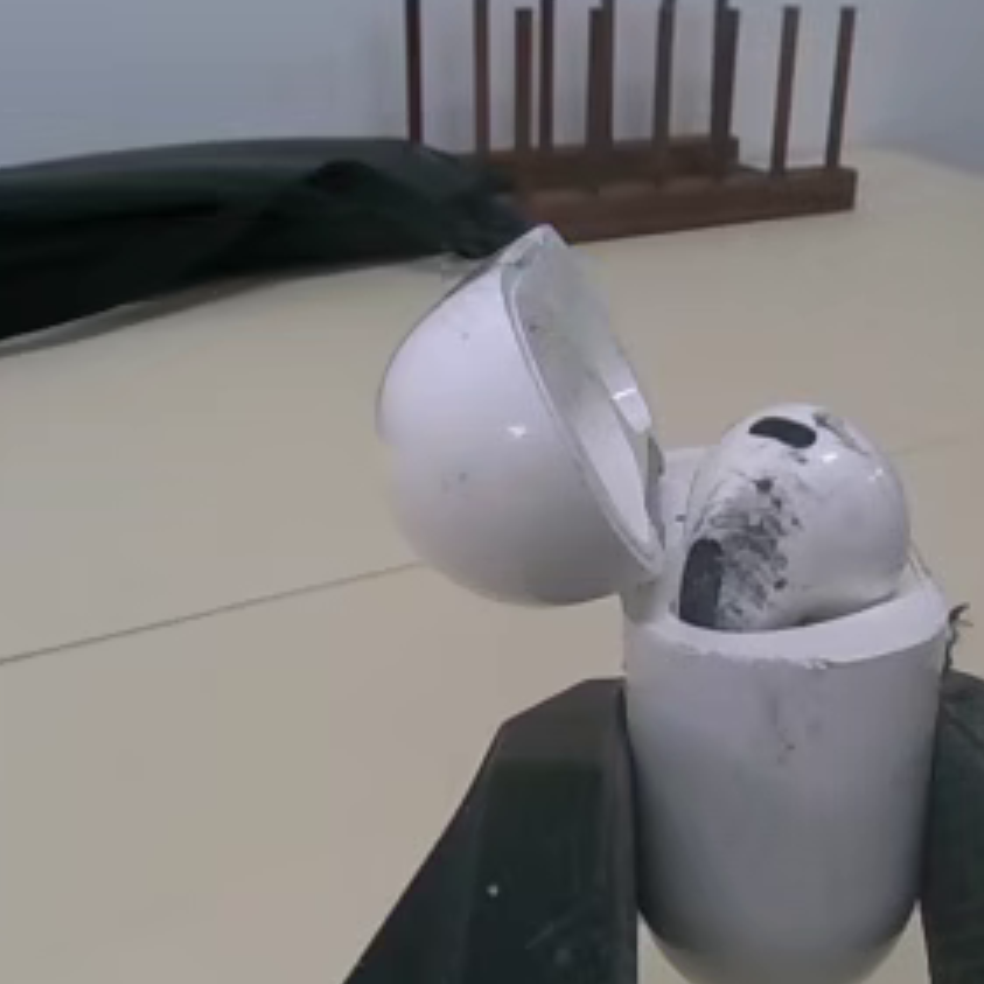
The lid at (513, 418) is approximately 1.7cm in width.
